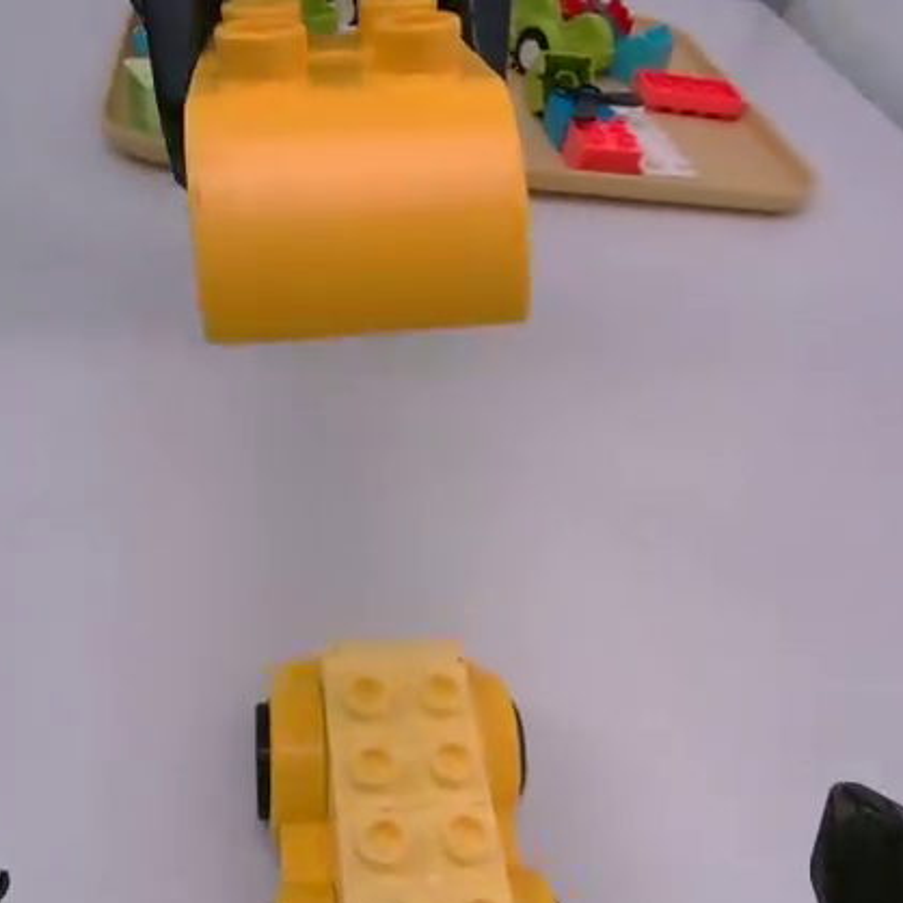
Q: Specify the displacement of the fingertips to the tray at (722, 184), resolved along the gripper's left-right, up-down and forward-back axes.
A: The fingertips need to go 16.7 cm to the right, 4.2 cm up and 40.5 cm forward.
